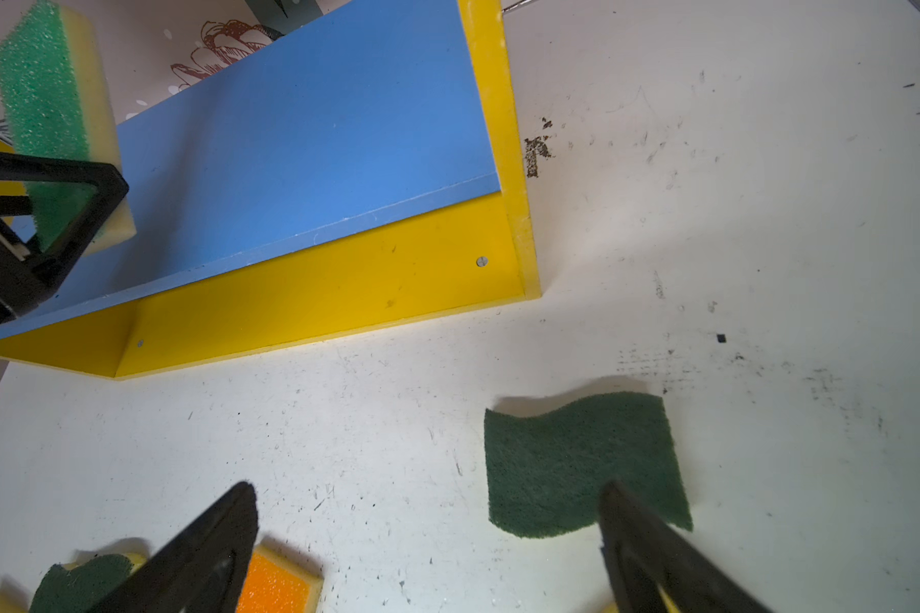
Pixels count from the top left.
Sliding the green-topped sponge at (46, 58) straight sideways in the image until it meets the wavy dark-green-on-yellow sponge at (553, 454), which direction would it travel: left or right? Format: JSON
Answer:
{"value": "right"}
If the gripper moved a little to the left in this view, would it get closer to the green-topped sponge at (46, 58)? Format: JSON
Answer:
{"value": "yes"}
